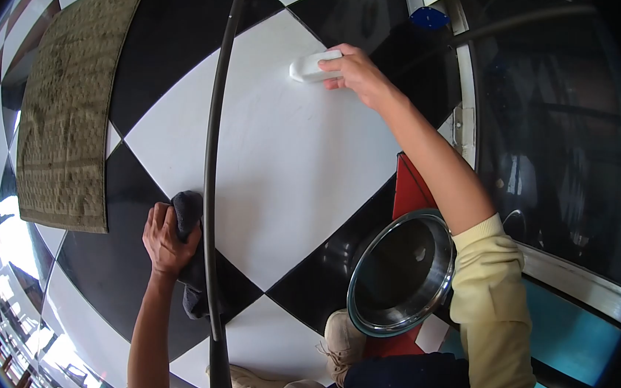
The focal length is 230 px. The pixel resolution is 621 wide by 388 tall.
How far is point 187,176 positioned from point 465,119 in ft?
2.09

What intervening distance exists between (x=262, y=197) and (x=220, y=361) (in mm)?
290

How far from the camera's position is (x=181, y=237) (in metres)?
0.31

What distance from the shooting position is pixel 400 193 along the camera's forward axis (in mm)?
441

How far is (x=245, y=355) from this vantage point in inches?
16.28

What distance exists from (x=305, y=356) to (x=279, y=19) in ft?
2.39

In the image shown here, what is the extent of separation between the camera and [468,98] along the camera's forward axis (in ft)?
1.45

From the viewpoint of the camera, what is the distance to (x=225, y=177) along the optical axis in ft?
1.20

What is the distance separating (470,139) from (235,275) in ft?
2.00

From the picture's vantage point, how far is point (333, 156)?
1.331 feet

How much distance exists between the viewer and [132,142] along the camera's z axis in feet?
1.02

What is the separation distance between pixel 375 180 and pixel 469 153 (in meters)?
0.28

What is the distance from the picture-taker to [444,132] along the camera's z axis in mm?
462

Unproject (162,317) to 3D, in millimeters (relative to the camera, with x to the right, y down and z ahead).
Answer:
(-225, 191, 254)

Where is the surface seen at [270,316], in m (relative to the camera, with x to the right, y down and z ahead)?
(-0.079, 0.253, 0.415)

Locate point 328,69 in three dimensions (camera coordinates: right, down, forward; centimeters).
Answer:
(3.0, -18.9, 30.8)

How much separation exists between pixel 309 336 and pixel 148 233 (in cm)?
39.1

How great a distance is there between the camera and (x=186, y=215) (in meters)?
0.31
